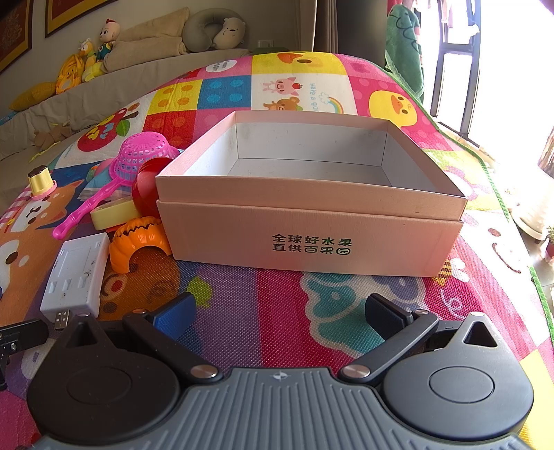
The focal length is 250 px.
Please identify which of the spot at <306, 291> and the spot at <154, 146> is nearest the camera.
the spot at <306, 291>
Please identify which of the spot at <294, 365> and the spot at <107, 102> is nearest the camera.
the spot at <294, 365>
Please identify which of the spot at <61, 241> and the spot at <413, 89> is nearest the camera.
the spot at <61, 241>
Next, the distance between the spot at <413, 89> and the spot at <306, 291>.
148.4 cm
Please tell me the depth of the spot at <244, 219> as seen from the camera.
15.4 cm
